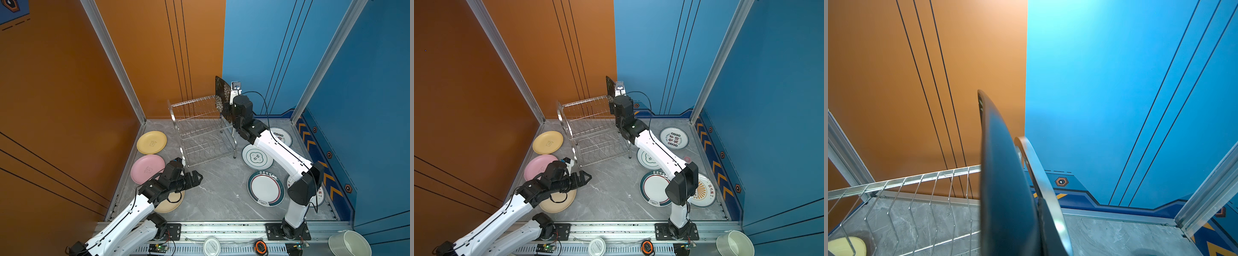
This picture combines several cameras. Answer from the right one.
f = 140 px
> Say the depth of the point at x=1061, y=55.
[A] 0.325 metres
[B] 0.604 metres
A
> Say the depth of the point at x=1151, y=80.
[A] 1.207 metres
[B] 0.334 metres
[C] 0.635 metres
B
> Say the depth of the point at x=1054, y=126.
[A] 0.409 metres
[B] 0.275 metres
A
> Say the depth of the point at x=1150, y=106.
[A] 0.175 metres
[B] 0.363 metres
B
